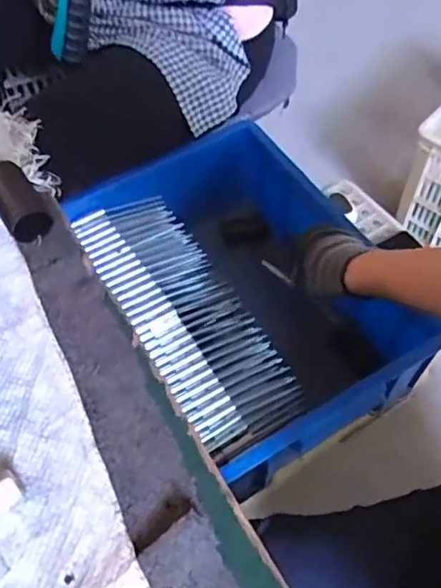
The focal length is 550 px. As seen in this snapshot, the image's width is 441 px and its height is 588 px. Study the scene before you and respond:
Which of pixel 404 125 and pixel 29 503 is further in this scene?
pixel 404 125

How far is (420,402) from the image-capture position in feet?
3.078

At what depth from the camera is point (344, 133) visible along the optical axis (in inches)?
57.41

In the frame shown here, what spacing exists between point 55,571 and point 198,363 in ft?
1.050

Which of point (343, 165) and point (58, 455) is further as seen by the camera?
point (343, 165)

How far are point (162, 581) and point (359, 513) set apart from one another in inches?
9.56

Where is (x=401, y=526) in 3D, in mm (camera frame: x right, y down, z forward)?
(153, 198, 456)

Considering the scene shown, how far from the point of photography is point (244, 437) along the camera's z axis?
556 millimetres

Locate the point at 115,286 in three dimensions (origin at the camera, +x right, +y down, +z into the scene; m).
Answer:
(-0.125, -0.008, 0.665)

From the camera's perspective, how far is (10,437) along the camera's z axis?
1.143ft

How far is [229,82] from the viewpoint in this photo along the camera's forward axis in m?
0.823

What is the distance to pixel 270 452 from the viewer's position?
52.8 centimetres

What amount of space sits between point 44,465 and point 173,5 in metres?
0.667

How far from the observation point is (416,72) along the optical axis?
1.554m

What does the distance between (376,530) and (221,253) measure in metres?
0.479

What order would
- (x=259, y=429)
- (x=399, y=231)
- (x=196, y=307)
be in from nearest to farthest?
(x=259, y=429), (x=196, y=307), (x=399, y=231)

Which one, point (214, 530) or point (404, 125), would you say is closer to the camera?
point (214, 530)

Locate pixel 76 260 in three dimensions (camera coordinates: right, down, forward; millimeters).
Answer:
(-110, -25, 426)

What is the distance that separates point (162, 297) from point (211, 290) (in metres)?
0.061

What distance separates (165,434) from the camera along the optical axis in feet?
1.133

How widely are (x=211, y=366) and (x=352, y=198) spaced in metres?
0.439

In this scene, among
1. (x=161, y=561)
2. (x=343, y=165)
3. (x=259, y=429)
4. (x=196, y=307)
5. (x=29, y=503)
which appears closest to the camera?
(x=161, y=561)

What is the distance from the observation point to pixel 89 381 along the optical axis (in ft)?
1.207
